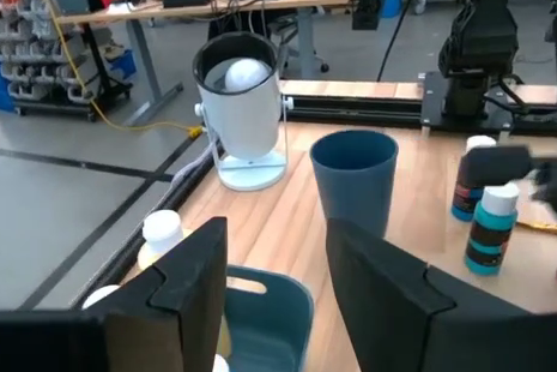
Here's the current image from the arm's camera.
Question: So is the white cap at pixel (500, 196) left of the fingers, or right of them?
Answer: Right.

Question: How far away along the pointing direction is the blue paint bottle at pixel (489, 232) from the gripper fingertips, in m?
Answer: Still 0.220 metres.

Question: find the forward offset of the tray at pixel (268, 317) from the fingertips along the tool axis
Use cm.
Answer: 18.8 centimetres or so.

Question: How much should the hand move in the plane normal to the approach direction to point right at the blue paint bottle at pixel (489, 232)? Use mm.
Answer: Shift 217 millimetres to the right and 120 millimetres down.

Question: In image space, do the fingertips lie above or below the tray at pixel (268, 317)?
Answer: The fingertips appear above the tray at pixel (268, 317) in the picture.

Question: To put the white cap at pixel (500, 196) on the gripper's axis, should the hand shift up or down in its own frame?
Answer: In the gripper's frame, the vertical direction toward the white cap at pixel (500, 196) is down.

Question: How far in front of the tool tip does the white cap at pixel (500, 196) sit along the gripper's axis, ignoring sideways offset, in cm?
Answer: Something like 21.4 centimetres.

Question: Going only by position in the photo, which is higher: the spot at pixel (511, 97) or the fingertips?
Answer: The spot at pixel (511, 97) is higher in the photo.

